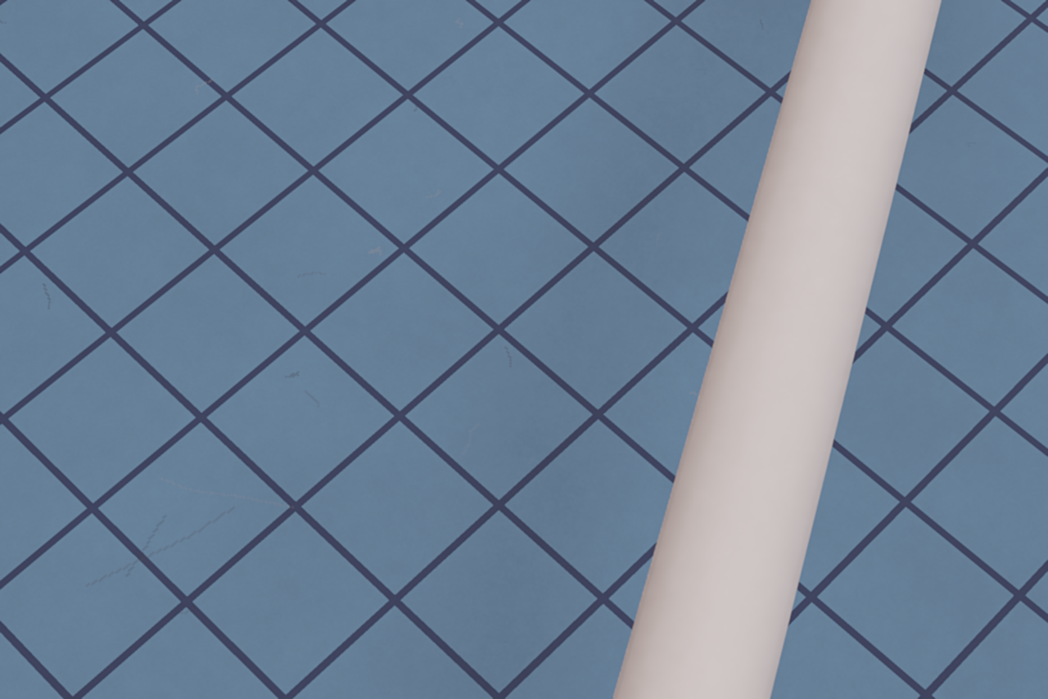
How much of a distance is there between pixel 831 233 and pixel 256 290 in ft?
0.89

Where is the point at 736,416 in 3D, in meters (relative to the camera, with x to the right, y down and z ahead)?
(0.026, 0.008, 0.253)

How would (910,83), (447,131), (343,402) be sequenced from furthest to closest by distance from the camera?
(447,131), (343,402), (910,83)

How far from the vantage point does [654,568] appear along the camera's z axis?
24.8cm

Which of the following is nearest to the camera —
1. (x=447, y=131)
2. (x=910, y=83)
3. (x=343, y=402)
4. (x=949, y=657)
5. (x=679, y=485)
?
(x=679, y=485)

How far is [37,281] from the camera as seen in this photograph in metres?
0.52

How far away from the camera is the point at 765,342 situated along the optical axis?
25.8 cm

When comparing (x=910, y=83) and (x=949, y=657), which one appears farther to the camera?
(x=949, y=657)

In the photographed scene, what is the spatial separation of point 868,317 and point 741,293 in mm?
251

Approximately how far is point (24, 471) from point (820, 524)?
0.612 ft

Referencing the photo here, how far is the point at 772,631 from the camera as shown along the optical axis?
0.24m

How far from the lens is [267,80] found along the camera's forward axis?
1.793 ft

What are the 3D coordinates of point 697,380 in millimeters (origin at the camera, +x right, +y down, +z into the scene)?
(42, 7, 502)

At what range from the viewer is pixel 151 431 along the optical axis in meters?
0.49

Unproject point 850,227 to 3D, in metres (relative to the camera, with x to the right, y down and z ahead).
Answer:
(0.042, -0.016, 0.268)

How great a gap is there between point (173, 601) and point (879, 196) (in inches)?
9.82

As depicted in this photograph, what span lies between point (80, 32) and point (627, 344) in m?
0.17

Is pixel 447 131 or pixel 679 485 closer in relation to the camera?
pixel 679 485

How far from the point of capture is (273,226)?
0.52m

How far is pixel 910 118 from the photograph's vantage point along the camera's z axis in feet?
0.93

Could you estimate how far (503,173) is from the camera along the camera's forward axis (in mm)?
532

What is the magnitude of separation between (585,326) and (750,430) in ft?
0.85

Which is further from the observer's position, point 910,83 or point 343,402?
point 343,402
